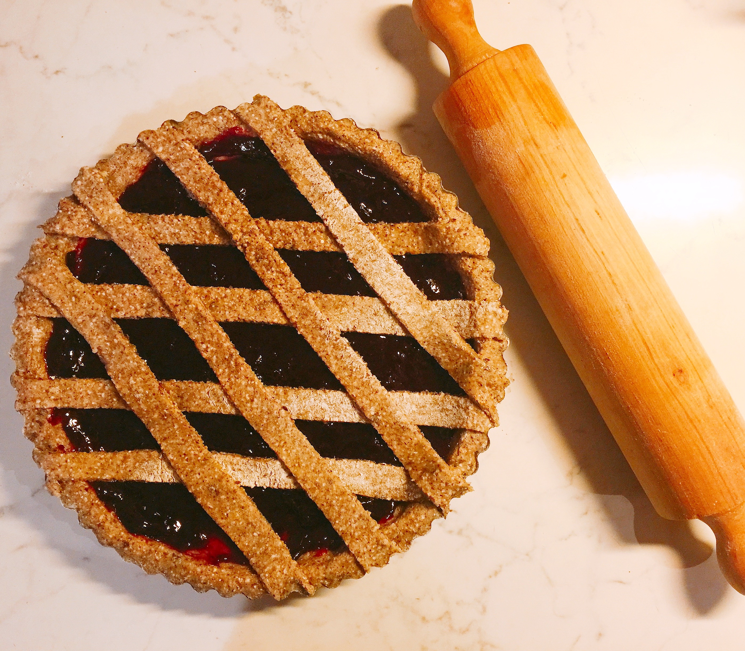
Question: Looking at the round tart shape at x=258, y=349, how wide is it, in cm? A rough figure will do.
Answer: Something like 25cm.

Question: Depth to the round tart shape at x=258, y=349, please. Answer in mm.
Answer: About 340mm.

